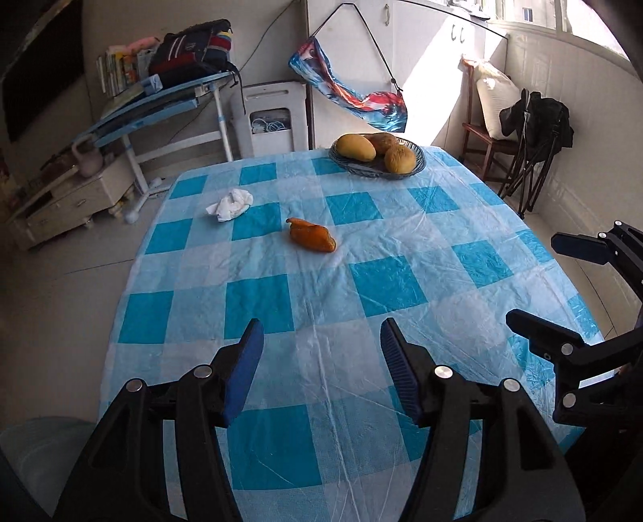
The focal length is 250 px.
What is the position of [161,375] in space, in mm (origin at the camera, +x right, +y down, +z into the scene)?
(-121, 87, 146)

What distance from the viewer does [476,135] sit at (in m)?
1.007

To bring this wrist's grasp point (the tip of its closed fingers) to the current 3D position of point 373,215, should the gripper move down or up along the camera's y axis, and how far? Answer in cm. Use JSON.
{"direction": "up", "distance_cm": 8.5}

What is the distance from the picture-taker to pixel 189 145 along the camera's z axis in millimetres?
1061

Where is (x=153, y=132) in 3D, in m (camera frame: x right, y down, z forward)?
(-1.002, -0.772, 1.089)

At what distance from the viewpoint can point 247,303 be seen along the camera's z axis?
193mm

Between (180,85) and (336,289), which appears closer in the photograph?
(336,289)

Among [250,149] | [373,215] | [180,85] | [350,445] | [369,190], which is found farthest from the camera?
[250,149]

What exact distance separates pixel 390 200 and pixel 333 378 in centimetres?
21.7

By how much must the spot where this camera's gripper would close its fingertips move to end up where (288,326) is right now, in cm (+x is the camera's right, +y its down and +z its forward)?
(-2.3, 1.4, 4.9)

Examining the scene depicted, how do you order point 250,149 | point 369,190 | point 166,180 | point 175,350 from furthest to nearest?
point 166,180, point 250,149, point 369,190, point 175,350

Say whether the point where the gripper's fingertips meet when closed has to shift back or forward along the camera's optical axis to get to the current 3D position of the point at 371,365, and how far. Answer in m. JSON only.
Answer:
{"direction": "forward", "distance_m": 0.025}

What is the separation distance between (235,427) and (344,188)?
0.929 ft

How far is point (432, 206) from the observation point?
276 millimetres

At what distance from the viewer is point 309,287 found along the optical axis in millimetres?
204

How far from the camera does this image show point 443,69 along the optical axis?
0.881m

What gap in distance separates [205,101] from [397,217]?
4.417 feet

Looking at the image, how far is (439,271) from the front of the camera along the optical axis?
0.685ft

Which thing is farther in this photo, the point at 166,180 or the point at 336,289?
the point at 166,180

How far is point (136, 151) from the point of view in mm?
1123

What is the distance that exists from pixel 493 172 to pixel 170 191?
165.4cm

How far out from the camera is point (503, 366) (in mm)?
138

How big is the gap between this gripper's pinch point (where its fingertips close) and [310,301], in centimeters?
6.4

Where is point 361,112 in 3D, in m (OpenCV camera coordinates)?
(0.196, -0.701, 1.005)

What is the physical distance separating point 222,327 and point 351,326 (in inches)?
3.93

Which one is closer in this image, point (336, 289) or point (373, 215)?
point (336, 289)

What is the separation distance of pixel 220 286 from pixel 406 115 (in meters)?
1.237
